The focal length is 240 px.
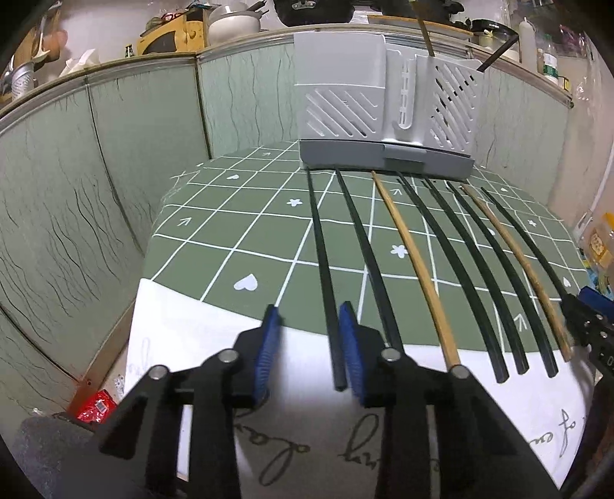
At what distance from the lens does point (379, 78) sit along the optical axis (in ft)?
0.673

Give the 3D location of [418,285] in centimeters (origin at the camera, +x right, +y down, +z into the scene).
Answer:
(7.1, 1.9, 13.9)

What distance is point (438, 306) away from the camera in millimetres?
123

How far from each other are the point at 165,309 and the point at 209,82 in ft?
2.803

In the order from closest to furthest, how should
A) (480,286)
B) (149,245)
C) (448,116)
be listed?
1. (480,286)
2. (149,245)
3. (448,116)

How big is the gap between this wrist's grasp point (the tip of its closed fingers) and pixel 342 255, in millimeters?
53

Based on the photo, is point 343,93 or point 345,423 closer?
point 345,423

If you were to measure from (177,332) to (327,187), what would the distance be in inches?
7.75

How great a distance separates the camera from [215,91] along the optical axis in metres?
0.645

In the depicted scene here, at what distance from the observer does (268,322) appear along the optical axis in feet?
0.348

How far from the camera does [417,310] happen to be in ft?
0.410

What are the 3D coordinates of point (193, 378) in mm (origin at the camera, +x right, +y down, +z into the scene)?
(-39, 42, 65)

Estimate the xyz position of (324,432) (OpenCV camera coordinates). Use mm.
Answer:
(7, 75, 79)

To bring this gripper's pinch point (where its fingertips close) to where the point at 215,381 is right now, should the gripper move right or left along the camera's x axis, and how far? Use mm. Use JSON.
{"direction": "left", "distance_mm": 29}

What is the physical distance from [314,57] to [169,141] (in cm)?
63.4

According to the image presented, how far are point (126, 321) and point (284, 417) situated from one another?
2.405ft

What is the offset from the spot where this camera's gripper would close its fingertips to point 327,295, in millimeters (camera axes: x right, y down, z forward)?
(12, -11, 7)

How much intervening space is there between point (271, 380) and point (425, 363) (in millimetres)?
77

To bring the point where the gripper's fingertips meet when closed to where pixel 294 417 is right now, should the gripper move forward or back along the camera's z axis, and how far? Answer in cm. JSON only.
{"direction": "back", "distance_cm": 4.6}

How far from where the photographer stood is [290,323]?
0.124 m

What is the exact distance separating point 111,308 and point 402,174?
30.09 inches

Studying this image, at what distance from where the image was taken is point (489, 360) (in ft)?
0.306

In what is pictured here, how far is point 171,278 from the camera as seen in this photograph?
15.0cm

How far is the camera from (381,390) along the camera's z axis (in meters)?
0.064

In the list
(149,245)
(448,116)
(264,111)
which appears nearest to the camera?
(149,245)
